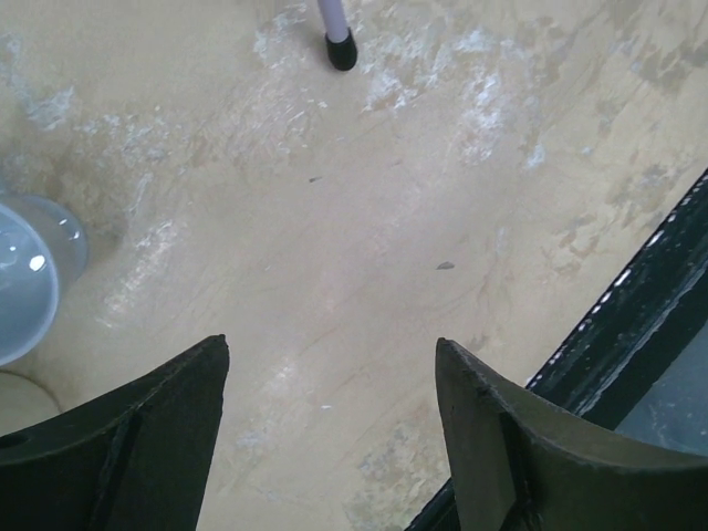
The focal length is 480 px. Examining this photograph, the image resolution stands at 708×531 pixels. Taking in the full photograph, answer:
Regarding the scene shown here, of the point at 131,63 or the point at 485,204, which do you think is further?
the point at 485,204

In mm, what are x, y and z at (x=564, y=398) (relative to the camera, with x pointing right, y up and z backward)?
(195, -123, -436)

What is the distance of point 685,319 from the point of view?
0.44 m

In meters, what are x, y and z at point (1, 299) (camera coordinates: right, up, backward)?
(-0.187, -0.018, -0.250)

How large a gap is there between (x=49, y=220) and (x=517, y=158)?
1.045ft

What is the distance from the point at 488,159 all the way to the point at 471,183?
0.072 ft

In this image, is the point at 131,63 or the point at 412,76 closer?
the point at 131,63

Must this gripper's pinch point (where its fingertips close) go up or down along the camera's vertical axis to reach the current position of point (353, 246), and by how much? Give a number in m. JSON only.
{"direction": "up", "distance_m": 0.040}

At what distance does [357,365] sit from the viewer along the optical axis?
379mm

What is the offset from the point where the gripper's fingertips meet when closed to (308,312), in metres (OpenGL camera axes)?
(-0.028, -0.010, -0.210)

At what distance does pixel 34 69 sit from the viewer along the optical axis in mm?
282

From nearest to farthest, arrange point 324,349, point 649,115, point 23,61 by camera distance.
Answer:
point 23,61
point 324,349
point 649,115

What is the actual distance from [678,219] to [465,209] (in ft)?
0.69

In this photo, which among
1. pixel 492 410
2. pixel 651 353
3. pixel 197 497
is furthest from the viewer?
pixel 651 353

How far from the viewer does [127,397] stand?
95 mm

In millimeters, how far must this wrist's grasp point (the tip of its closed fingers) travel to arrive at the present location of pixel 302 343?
220

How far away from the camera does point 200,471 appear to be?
12.1cm

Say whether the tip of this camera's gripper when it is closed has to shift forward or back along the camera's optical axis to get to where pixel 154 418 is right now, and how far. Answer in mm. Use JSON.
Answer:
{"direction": "back", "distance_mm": 56}

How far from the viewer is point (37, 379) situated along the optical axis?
1.057 feet

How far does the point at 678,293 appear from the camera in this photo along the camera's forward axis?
43.7 cm

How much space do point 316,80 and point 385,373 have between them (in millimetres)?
229

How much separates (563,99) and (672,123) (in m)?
0.11

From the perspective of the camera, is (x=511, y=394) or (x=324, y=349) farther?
(x=324, y=349)

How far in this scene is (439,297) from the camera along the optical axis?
38.3 cm

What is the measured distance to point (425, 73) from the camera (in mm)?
339

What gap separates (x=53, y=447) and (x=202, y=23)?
29.5 cm

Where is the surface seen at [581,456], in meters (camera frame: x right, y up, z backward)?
(0.030, -0.025, -0.062)
